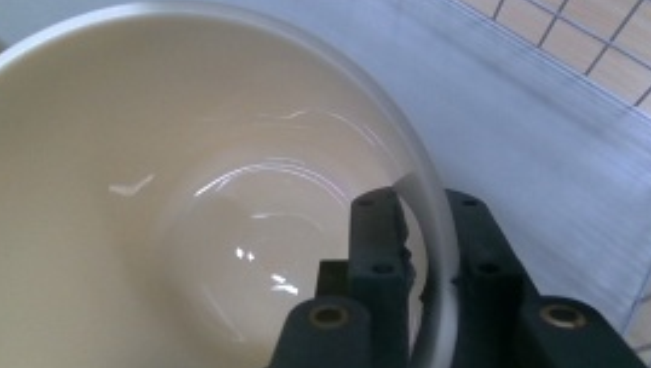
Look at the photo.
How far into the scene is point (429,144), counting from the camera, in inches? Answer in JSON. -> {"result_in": 8.0}
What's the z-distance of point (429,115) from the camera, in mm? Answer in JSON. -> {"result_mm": 212}
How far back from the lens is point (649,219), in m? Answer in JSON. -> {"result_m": 0.194}
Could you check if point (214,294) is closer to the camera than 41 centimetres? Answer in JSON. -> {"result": true}
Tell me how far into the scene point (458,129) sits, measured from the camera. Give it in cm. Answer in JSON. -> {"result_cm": 20.9}
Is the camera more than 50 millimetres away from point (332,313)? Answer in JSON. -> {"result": true}
